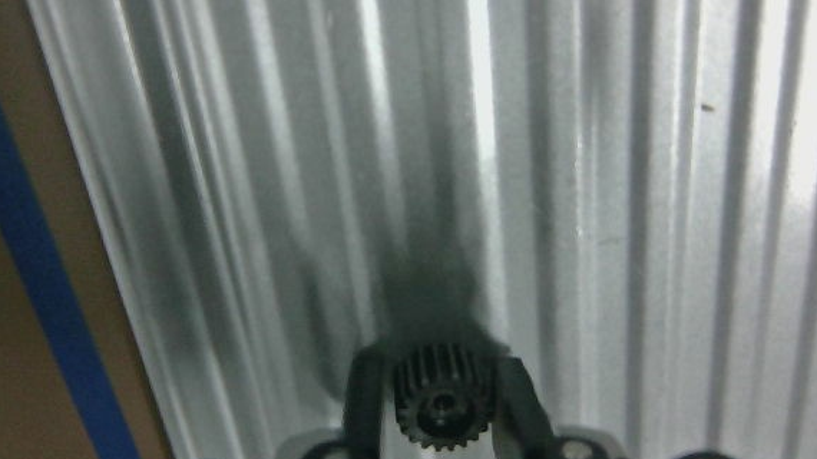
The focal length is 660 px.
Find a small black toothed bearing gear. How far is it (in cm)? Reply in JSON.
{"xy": [442, 385], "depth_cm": 14.2}
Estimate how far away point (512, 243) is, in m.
0.140
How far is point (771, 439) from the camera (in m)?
0.164
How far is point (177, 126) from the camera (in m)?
0.127
